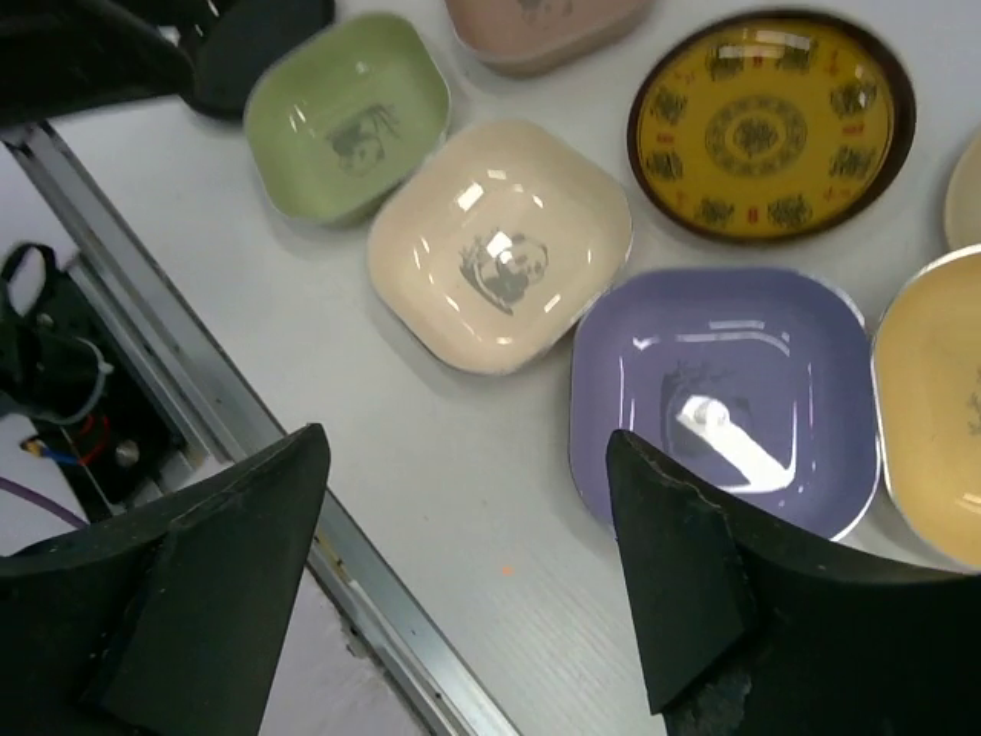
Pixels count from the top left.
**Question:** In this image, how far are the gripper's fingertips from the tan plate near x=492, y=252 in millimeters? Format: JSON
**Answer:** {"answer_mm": 259}

